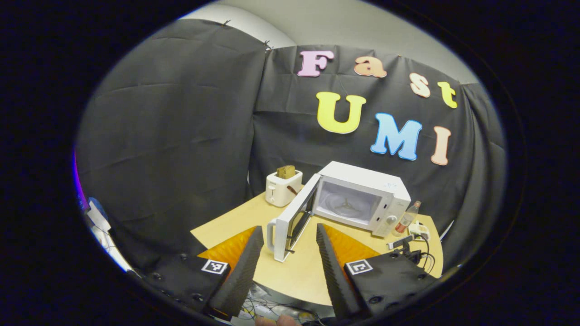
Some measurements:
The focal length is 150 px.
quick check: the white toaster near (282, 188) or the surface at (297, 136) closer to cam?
the white toaster near (282, 188)
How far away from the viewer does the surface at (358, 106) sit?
Approximately 0.851 metres.
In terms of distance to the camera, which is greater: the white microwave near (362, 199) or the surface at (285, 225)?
The farther one is the white microwave near (362, 199).
